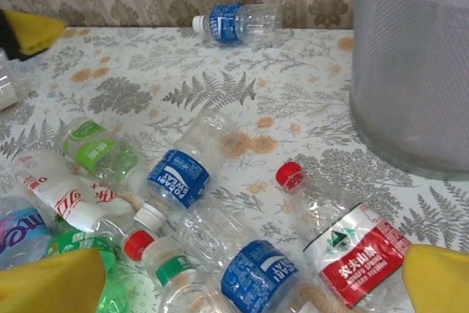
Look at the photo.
**Question:** Q: lateral offset of the red-labelled bottle near (352, 249) from the end effector's fingertips.
**Answer:** 0.096 m to the right

**Question:** Guess how far the red-labelled bottle near (352, 249) is from the lens.
**Answer:** about 0.282 m

